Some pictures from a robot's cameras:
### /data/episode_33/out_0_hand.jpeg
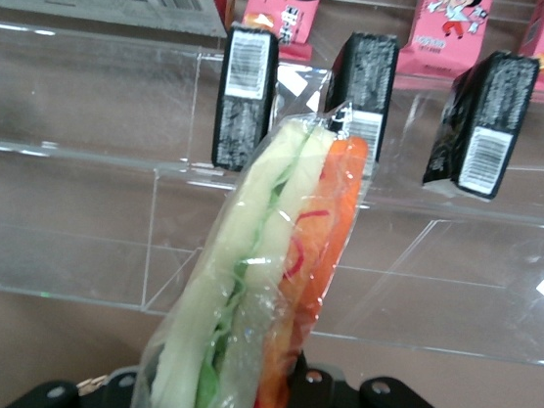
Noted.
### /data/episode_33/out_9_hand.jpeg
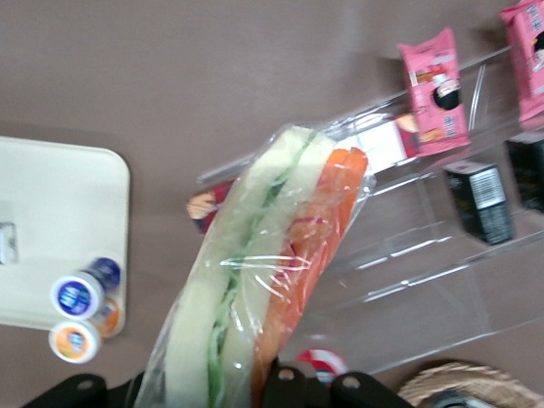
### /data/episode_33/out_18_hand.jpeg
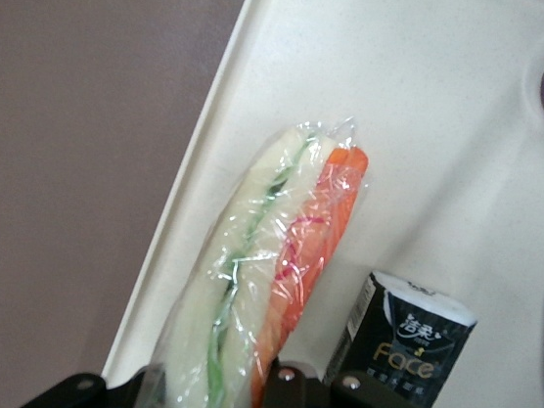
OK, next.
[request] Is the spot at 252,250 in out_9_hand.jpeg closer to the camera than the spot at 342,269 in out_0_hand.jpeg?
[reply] Yes.
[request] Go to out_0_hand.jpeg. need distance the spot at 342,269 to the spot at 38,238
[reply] Approximately 24.6 cm.
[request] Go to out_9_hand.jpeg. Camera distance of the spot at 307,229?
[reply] Approximately 13.8 cm.
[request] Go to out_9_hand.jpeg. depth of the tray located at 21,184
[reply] Approximately 49.5 cm.
